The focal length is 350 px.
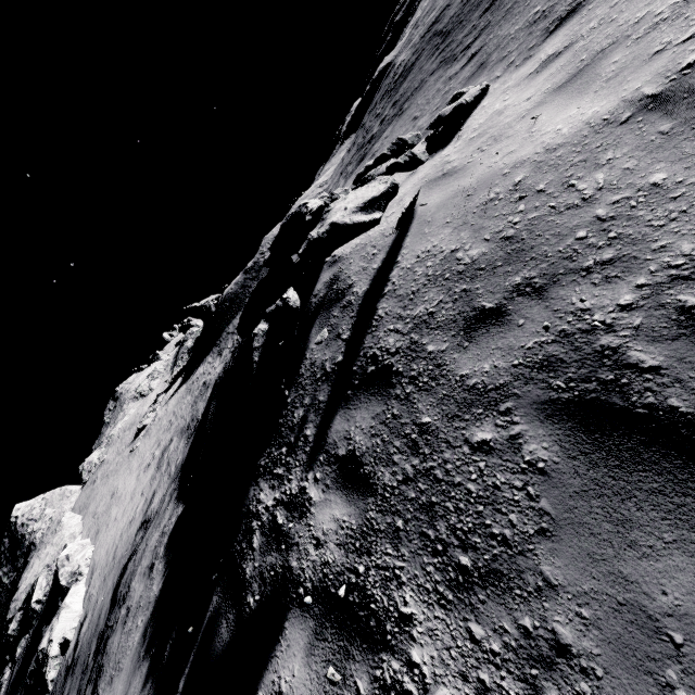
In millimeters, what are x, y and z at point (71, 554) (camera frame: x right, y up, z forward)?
(-18218, -13636, 22906)

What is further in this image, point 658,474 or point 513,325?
point 513,325

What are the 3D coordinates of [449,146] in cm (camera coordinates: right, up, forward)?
(164, 325, 561)

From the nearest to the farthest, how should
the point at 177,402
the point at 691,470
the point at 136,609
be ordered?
1. the point at 691,470
2. the point at 136,609
3. the point at 177,402

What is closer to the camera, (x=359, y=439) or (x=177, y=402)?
(x=359, y=439)

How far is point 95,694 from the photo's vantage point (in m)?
6.91

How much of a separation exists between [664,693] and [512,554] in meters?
0.78

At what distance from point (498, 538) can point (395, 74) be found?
21.7 metres

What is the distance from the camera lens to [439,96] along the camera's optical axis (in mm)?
8516

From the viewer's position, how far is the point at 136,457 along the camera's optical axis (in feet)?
102

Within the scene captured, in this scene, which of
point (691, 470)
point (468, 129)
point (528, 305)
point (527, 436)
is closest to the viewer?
point (691, 470)

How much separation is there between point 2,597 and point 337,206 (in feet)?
192

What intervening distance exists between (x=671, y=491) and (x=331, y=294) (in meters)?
4.83

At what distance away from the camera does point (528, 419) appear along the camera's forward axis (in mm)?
2461

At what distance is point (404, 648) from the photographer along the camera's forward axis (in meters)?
2.38

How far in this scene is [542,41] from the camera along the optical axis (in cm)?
521

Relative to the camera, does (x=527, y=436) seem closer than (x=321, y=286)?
Yes

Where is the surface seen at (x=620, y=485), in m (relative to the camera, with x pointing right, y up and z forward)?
(1.51, -0.77, 1.93)

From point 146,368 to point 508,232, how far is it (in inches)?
2593

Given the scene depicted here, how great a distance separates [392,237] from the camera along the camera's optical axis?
512 centimetres

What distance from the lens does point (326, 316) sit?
18.6ft

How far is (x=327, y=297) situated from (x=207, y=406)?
23.2ft

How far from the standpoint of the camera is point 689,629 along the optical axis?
5.07 feet
